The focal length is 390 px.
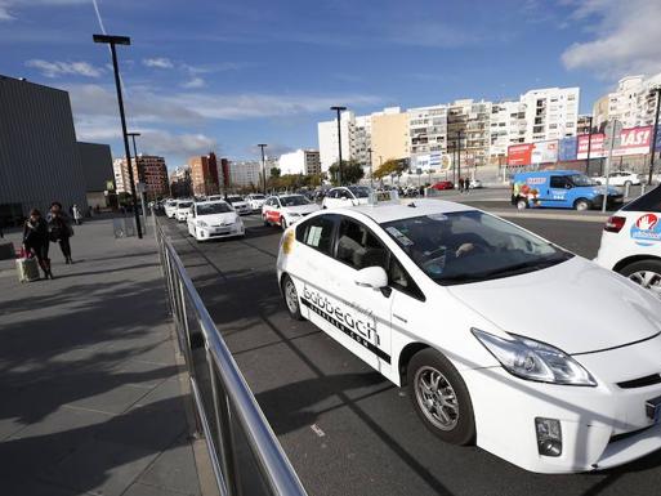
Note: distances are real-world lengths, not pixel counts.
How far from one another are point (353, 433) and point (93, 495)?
174cm

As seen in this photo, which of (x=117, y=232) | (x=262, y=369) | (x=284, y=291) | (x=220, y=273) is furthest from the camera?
(x=117, y=232)

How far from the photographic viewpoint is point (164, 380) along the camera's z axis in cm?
365

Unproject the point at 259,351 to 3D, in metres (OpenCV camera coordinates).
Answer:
(-0.83, 1.20, 4.45)

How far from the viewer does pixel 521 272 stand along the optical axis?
3.07 m

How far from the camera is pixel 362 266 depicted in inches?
141

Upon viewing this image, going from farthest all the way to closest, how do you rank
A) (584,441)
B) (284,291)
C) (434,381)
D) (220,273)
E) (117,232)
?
(117,232) → (220,273) → (284,291) → (434,381) → (584,441)

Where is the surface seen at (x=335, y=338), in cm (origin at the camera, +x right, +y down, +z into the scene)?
(5, 93, 400)

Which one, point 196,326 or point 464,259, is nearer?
point 196,326

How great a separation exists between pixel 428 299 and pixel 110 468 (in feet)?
7.93

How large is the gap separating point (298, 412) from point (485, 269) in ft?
6.29

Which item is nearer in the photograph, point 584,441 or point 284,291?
point 584,441

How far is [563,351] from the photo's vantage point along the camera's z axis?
2.23 meters

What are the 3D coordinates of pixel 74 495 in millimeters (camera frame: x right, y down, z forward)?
(-1544, 1489, 2232)

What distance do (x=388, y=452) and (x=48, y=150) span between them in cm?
4814

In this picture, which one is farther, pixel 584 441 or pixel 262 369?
pixel 262 369

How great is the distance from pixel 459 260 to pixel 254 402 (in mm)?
2512

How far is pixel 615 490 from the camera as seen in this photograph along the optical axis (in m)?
2.34

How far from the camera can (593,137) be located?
153 feet

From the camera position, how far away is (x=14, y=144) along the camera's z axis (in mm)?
34862

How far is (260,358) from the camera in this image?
425 cm

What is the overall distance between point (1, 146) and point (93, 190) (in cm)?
2887

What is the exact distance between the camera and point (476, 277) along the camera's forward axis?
2963mm
